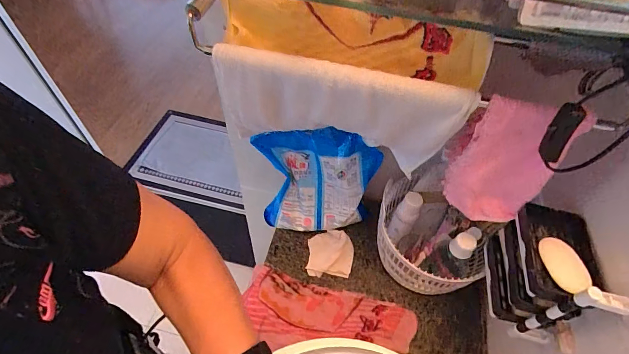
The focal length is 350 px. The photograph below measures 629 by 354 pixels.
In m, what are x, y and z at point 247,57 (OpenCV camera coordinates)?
(-0.083, -0.148, 0.428)

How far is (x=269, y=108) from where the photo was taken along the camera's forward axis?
0.508 metres

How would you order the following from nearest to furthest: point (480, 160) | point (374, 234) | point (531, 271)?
point (531, 271) → point (480, 160) → point (374, 234)

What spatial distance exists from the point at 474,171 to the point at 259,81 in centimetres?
31.6

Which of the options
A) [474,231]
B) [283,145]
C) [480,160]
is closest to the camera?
[480,160]

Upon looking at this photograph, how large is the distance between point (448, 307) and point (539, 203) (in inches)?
11.96

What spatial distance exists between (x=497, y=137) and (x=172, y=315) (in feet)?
1.357

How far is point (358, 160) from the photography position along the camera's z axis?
649 mm

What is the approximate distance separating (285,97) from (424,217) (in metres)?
0.386

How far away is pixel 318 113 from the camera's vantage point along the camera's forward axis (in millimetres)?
493

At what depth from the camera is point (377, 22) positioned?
0.402 m

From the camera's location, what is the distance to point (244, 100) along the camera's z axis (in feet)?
1.652

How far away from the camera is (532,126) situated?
394 mm

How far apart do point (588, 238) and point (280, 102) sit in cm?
44.1

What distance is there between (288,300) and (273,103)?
38.0 cm

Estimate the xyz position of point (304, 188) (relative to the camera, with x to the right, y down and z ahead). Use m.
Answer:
(-0.020, 0.024, 0.703)

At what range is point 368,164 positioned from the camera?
654 millimetres

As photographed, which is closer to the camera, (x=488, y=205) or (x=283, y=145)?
(x=488, y=205)

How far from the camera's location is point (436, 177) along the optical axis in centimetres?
63.3

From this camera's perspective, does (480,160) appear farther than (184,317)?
Yes

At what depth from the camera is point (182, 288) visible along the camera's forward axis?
12.80 inches

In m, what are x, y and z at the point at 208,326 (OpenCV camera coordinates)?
(-0.098, 0.138, 0.319)

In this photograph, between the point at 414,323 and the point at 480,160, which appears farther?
the point at 414,323
